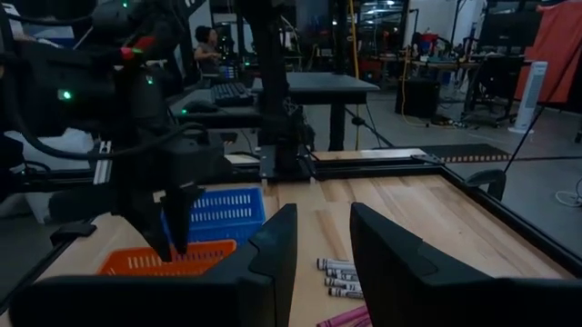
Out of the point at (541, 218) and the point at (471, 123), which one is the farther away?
The point at (471, 123) is deeper.
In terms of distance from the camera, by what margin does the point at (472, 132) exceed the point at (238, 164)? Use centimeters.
Roughly 295 centimetres farther from the camera.
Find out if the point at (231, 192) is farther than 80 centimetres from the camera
nope
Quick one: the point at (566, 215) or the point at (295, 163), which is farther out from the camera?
Probably the point at (566, 215).
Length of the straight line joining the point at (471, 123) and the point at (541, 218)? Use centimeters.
Around 226 centimetres.
